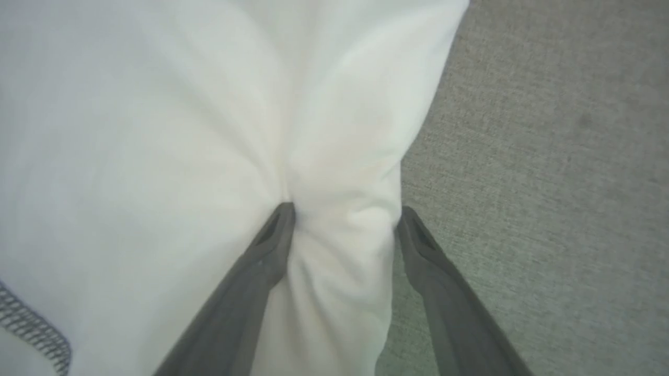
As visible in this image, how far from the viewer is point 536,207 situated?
0.325 ft

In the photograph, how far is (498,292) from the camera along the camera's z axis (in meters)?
0.098

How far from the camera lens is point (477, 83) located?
104 mm

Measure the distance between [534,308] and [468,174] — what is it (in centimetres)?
5.7

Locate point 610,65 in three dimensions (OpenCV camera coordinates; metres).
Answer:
(0.116, -0.051, 0.102)

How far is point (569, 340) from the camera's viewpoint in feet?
0.310

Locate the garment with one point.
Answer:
[157,131]

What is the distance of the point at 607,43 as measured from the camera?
0.102 metres

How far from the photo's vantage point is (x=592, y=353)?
0.094 m

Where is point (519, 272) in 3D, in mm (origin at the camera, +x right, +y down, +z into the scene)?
(71, 33, 98)

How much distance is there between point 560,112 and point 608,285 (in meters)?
0.071

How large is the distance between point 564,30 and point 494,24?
0.030m

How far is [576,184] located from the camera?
99 mm

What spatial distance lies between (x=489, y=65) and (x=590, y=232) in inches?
3.03

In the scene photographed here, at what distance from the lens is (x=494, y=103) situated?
103mm
